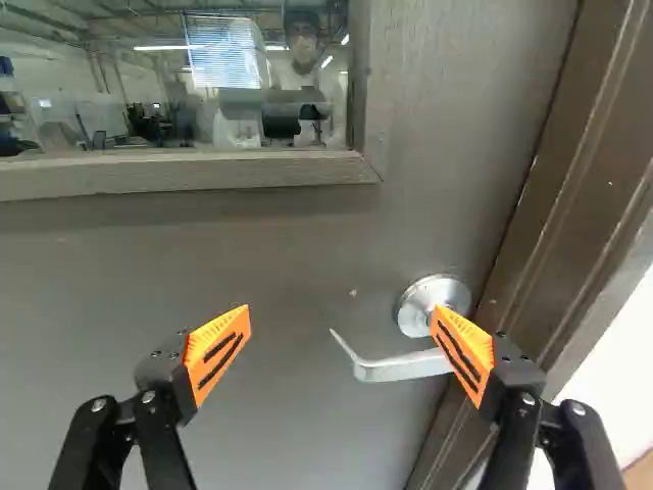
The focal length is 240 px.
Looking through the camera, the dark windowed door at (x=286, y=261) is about 223 millimeters away.
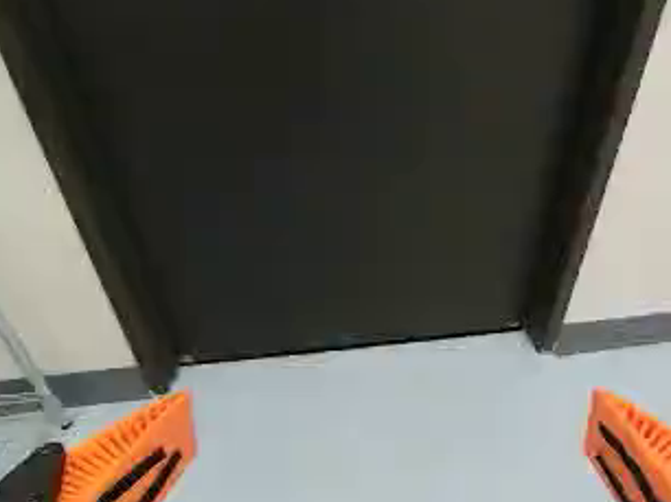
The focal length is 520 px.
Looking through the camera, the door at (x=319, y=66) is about 918 millimeters away.
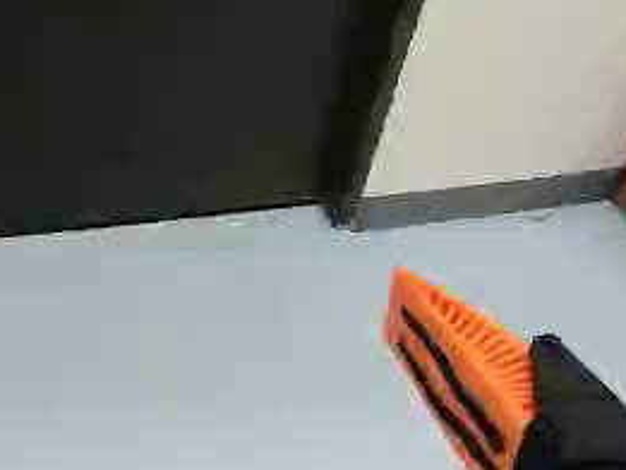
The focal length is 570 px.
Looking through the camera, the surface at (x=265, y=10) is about 989 millimeters away.
